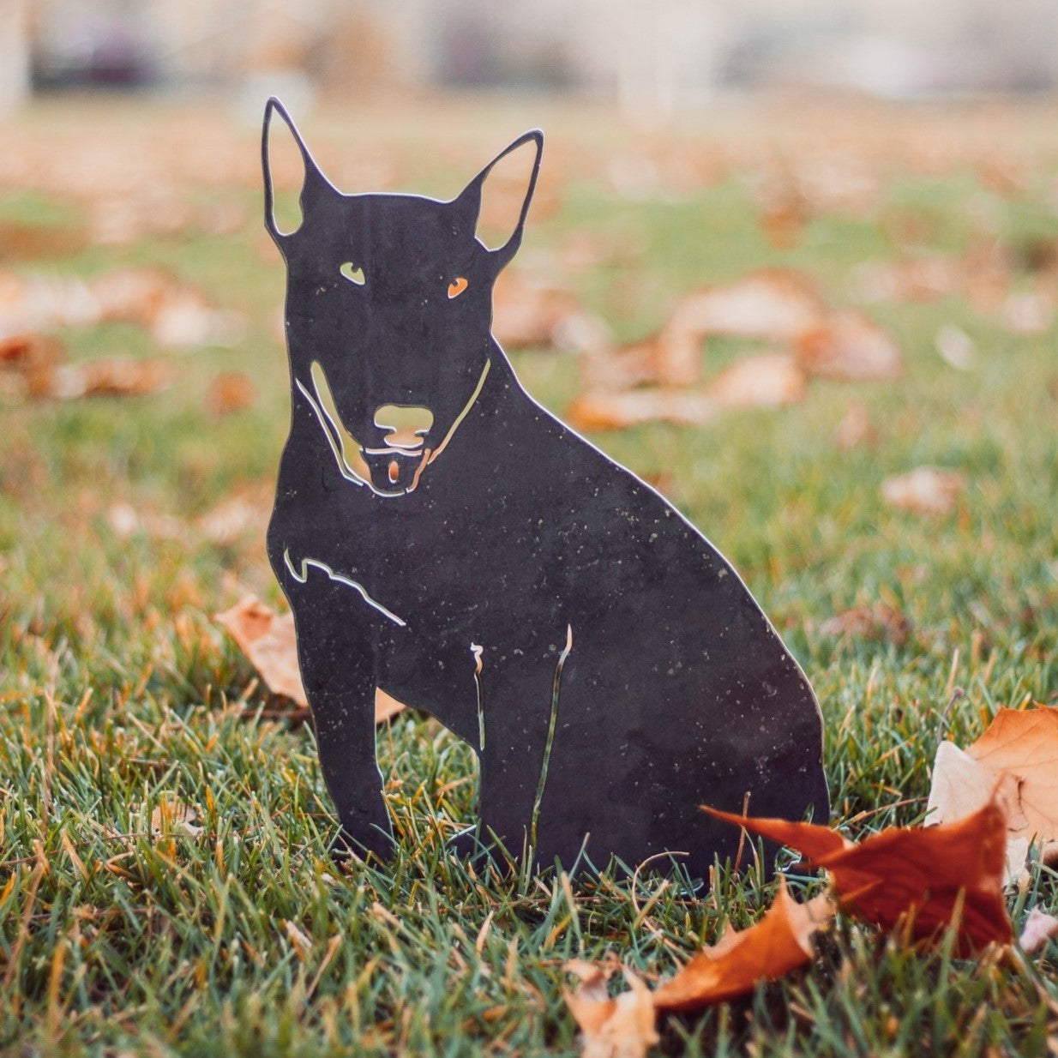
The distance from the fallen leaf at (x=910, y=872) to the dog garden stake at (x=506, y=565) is 186 mm.
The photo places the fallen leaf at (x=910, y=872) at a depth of 638 mm.
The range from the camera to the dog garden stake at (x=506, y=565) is 700 mm.
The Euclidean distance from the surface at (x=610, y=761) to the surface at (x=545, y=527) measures 95 mm.
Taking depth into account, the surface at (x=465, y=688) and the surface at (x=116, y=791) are 152 mm apart.
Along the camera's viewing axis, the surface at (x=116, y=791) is 742 mm out.
